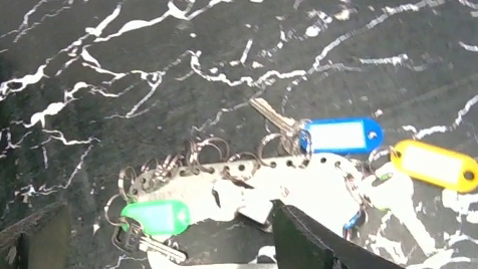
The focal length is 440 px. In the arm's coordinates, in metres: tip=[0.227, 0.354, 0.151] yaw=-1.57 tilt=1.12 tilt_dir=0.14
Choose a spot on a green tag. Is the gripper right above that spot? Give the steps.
Green tag: pixel (161, 215)
Spot straight below the gripper: (238, 235)
Offset right in the image ≈ -0.049 m
Offset up in the image ≈ 0.014 m
Image right, in the arm's axes = (cos(yaw), sin(yaw)) = (cos(-1.57), sin(-1.57)) = (0.001, -1.000)
Image up, in the arm's axes = (-sin(yaw), cos(yaw)) = (1.000, 0.001)
Move = offset right × image right + offset up × image up = -0.049 × (0.001, -1.000) + 0.014 × (1.000, 0.001) = (0.014, 0.049) m
Target = tip + move = (0.227, 0.354) + (0.014, 0.049) = (0.241, 0.403) m
Length of the move = √(0.014² + 0.049²) = 0.051 m
Lined up (within 0.02 m)? 0.051 ≥ 0.02, so no
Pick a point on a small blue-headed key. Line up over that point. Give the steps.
Small blue-headed key: pixel (346, 135)
Spot straight below the gripper: (238, 235)
Offset right in the image ≈ 0.070 m
Offset up in the image ≈ 0.059 m
Image right, in the arm's axes = (cos(yaw), sin(yaw)) = (cos(-1.57), sin(-1.57)) = (0.001, -1.000)
Image up, in the arm's axes = (-sin(yaw), cos(yaw)) = (1.000, 0.001)
Move = offset right × image right + offset up × image up = 0.070 × (0.001, -1.000) + 0.059 × (1.000, 0.001) = (0.059, -0.070) m
Target = tip + move = (0.227, 0.354) + (0.059, -0.070) = (0.286, 0.284) m
Length of the move = √(0.059² + (-0.070)²) = 0.092 m
Lined up before moving (within 0.02 m)? 0.092 ≥ 0.02, so no
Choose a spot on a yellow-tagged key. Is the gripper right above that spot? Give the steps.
Yellow-tagged key: pixel (430, 163)
Spot straight below the gripper: (238, 235)
Offset right in the image ≈ 0.114 m
Offset up in the image ≈ 0.038 m
Image right, in the arm's axes = (cos(yaw), sin(yaw)) = (cos(-1.57), sin(-1.57)) = (0.001, -1.000)
Image up, in the arm's axes = (-sin(yaw), cos(yaw)) = (1.000, 0.001)
Move = offset right × image right + offset up × image up = 0.114 × (0.001, -1.000) + 0.038 × (1.000, 0.001) = (0.038, -0.114) m
Target = tip + move = (0.227, 0.354) + (0.038, -0.114) = (0.265, 0.240) m
Length of the move = √(0.038² + (-0.114)²) = 0.120 m
Lined up (within 0.02 m)? 0.120 ≥ 0.02, so no
